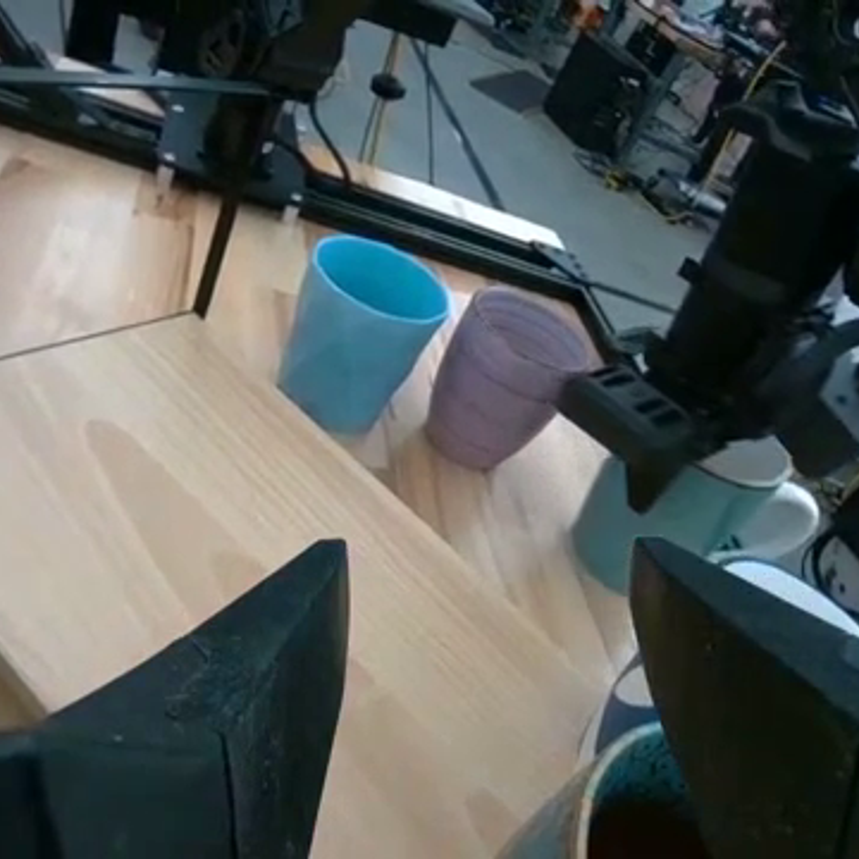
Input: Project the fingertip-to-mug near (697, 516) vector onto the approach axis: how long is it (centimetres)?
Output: 30.9 centimetres.
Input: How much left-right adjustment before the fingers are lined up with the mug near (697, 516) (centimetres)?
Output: Right by 14.6 centimetres.
